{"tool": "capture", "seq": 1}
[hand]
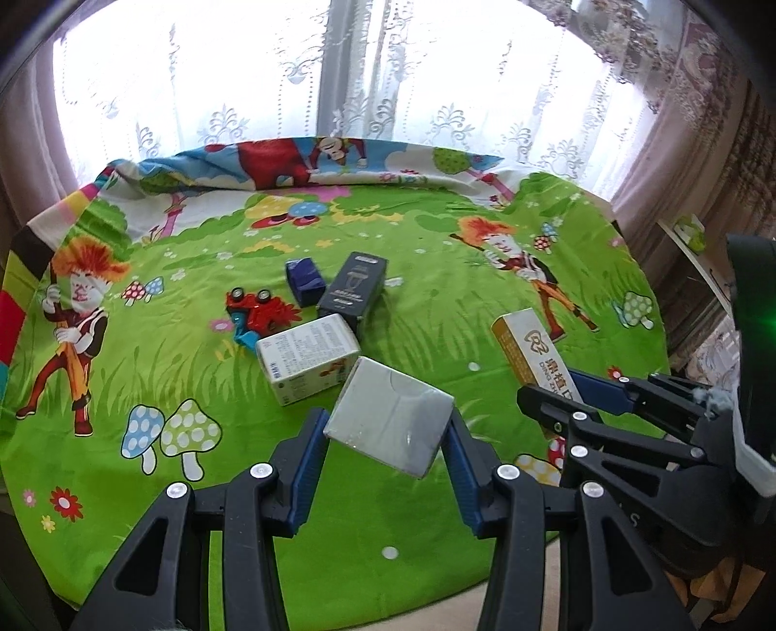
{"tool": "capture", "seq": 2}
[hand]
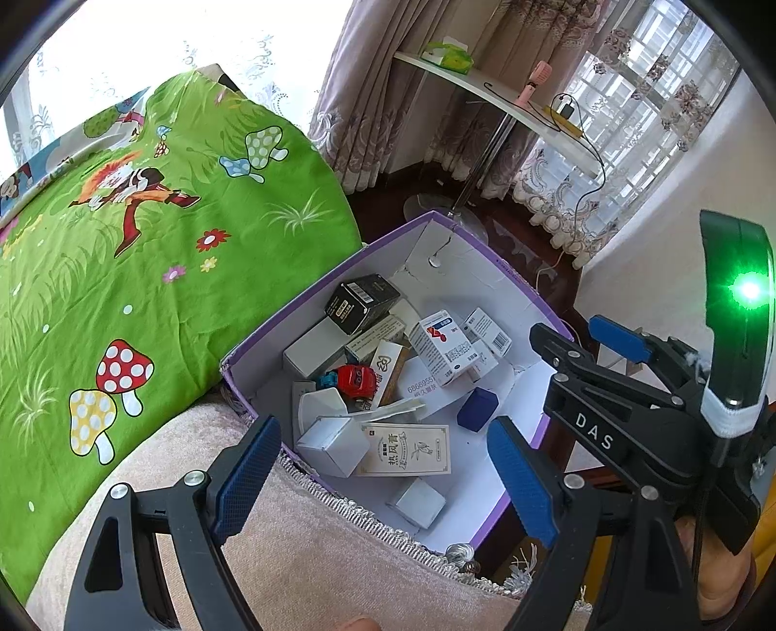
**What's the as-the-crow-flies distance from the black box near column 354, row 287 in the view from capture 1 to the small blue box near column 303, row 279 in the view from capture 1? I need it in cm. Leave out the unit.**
5.5

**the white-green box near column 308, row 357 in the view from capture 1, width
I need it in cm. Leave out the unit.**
7.0

